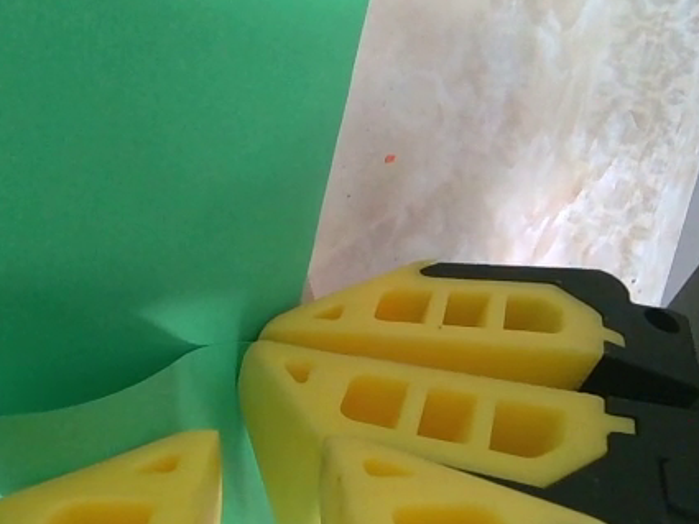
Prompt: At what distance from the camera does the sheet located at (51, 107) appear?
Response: Around 8.0 cm.

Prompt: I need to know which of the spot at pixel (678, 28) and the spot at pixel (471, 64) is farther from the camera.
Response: The spot at pixel (678, 28) is further away.

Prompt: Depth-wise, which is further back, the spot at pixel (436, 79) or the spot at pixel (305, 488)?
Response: I think the spot at pixel (436, 79).

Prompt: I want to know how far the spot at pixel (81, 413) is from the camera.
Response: I'd say 9.7 cm.

